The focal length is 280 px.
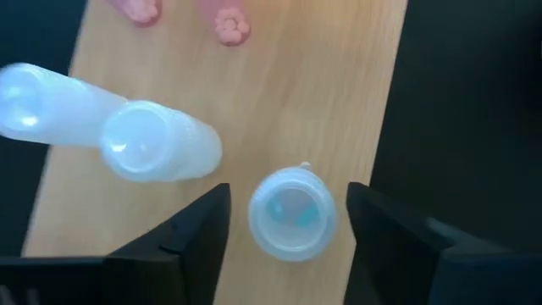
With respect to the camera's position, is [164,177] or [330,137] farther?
[330,137]

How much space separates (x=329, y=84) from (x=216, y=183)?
90 millimetres

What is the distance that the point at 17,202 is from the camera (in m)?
0.22

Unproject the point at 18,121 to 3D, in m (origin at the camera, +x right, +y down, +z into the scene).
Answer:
(-0.107, -0.013, 0.118)

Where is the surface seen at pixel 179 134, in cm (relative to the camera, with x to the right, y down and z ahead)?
(-3.7, -0.8, 11.5)

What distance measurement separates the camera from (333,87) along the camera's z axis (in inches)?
6.50

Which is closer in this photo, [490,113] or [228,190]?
[228,190]

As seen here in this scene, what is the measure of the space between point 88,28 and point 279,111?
0.14 m

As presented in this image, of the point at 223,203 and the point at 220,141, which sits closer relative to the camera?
the point at 223,203

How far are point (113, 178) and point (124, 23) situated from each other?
0.10 m

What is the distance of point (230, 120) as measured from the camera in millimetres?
171

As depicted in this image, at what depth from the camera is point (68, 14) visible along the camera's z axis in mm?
226

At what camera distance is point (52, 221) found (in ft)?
0.59

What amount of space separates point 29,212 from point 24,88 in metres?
0.15

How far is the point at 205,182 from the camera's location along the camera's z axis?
0.17 meters

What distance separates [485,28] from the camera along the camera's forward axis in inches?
7.05

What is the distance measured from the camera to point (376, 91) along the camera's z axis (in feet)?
0.53

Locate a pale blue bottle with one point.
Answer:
[292,211]
